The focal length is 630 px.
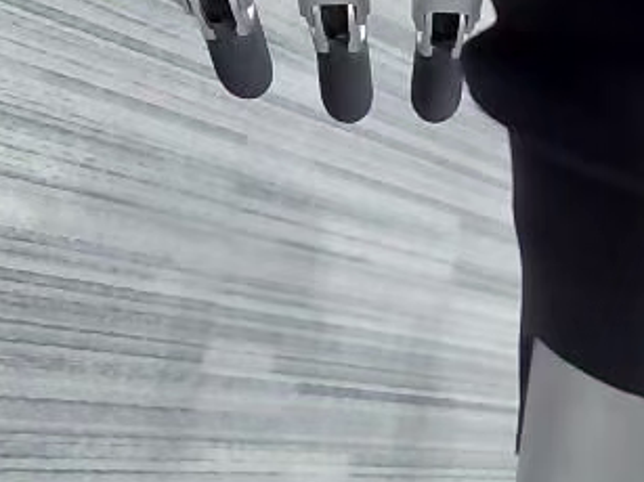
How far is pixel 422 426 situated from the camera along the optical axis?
735 mm

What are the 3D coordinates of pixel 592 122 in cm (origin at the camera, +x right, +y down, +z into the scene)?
(2.7, -1.2, 6.0)

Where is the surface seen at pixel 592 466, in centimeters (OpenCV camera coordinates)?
(3.4, 2.9, 7.8)

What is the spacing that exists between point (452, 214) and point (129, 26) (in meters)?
0.39

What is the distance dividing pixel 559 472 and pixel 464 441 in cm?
72.5

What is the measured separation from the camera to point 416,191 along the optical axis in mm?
737

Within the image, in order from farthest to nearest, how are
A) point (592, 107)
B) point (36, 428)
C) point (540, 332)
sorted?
point (36, 428), point (540, 332), point (592, 107)

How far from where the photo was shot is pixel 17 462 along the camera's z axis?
0.58m

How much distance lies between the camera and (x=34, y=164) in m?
0.59

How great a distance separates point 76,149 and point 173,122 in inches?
3.23

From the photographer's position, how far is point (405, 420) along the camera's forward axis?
0.72 metres

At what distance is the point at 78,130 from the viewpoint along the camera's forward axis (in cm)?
60.4

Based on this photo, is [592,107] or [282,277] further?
[282,277]

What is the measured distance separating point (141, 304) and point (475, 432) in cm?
41.3

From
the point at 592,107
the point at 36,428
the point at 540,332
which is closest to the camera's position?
the point at 592,107

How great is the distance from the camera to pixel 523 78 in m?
0.06

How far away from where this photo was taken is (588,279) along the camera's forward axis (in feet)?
0.23

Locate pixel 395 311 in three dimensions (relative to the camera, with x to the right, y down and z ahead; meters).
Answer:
(0.084, 0.080, 0.721)

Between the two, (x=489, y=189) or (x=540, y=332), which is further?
(x=489, y=189)

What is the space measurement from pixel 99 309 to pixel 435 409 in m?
0.37

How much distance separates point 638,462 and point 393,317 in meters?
0.65

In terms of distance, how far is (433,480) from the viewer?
741 millimetres

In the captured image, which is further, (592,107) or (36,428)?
(36,428)
